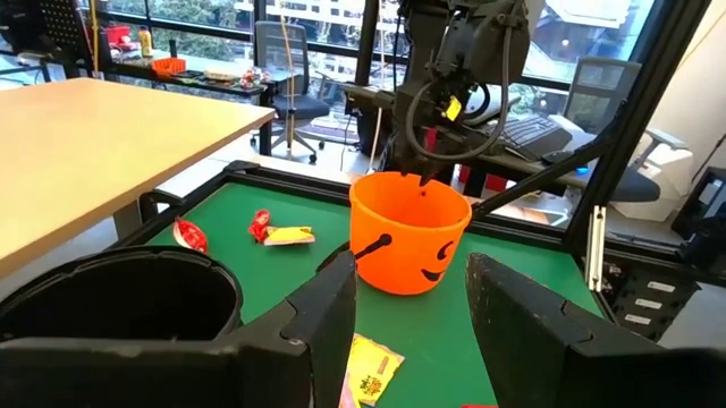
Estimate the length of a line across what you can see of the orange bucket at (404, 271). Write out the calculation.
Real size ≈ 15.1 cm
Edges: (351, 233), (462, 233)
Size in pixels = 462 - 351 = 111 px
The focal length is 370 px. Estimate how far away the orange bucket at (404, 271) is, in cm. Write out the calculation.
Depth = focal length × real size / size in pixels = 370 × 15.1 / 111 = 50.3 cm
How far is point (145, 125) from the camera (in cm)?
96.1
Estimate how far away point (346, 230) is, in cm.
67.7
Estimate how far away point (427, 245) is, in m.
0.47
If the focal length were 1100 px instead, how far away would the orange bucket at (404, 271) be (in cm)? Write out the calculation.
Depth = focal length × real size / size in pixels = 1100 × 15.1 / 111 = 149.6 cm
